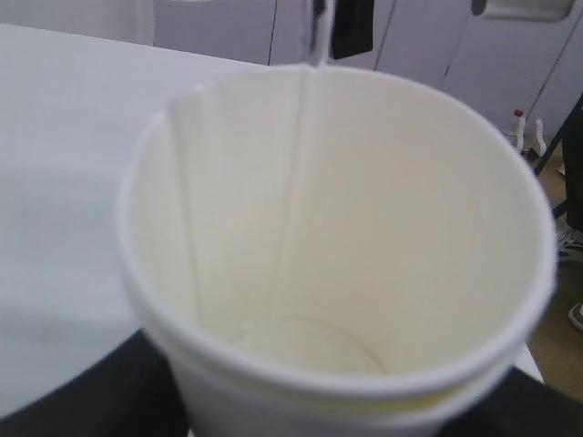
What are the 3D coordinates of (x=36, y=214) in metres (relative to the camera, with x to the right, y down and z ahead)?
(-0.132, 0.006, 0.234)

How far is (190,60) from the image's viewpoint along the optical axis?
1.368 feet

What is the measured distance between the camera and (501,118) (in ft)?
5.30

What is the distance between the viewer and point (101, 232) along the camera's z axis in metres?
0.23

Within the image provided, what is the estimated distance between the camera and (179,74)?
39.3 cm

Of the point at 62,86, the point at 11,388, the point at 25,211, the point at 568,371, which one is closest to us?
the point at 11,388

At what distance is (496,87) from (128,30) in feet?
3.86

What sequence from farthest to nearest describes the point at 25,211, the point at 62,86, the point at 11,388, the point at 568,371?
the point at 568,371 → the point at 62,86 → the point at 25,211 → the point at 11,388

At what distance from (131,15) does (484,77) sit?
3.633 ft

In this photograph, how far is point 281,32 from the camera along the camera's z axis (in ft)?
3.84

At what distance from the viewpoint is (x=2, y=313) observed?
0.19 meters

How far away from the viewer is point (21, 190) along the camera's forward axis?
0.25m

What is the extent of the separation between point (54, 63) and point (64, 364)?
27.8 cm

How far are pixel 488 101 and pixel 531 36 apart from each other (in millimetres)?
232

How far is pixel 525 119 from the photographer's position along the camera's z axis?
1.62 m

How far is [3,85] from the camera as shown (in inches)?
12.77

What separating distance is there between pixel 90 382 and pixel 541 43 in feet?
5.51

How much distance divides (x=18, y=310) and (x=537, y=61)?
1.66 metres

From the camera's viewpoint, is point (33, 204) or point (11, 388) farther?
point (33, 204)

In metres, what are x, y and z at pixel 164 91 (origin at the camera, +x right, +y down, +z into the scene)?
(-0.103, -0.091, 0.364)

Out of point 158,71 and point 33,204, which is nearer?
point 33,204

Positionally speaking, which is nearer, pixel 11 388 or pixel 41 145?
pixel 11 388

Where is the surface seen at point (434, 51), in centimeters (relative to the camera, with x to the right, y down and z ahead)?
(44.1, -46.9, 138.9)
